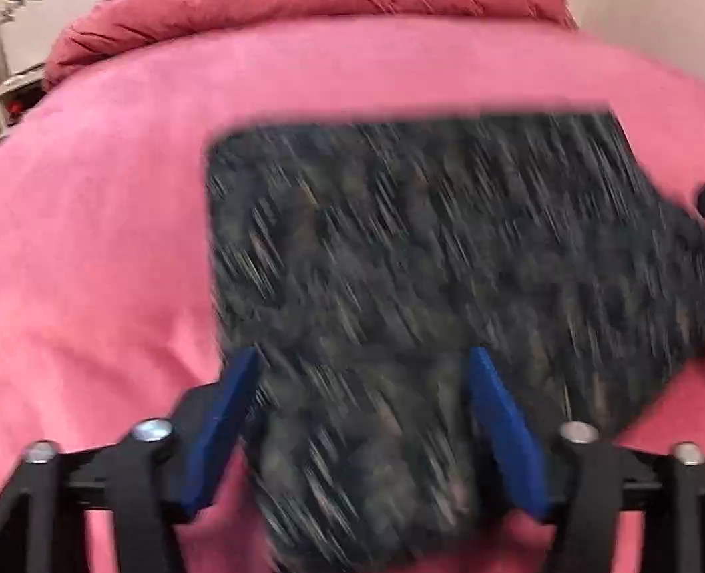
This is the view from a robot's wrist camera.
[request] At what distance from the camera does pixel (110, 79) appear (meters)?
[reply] About 0.589 m.
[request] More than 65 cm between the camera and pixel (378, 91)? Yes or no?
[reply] No.
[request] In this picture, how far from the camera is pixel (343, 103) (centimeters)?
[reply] About 41.2 cm.
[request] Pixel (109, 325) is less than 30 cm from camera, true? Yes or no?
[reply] Yes.
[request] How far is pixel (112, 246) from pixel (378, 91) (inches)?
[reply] About 13.5 in.
